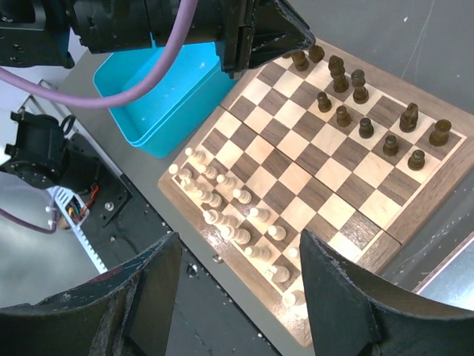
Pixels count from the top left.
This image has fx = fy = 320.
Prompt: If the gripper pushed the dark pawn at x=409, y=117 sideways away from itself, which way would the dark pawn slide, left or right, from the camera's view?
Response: right

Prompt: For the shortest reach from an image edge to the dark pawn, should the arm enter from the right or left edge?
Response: right

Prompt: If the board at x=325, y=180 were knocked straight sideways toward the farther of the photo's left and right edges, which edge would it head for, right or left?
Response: left

